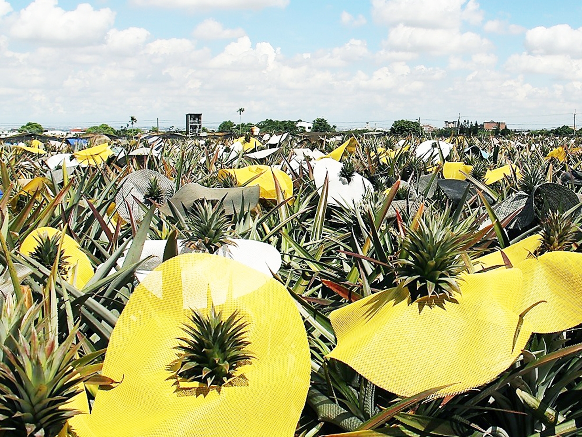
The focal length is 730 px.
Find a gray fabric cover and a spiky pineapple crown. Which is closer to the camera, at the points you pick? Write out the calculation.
Gray fabric cover: pixel (214, 195), depth ≈ 276.0 cm
Spiky pineapple crown: pixel (434, 255), depth ≈ 171.1 cm
Comparison: 171.1 < 276.0
Closer: spiky pineapple crown
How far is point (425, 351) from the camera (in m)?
1.64
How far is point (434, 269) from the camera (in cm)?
171.6
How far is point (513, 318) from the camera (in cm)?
168.9
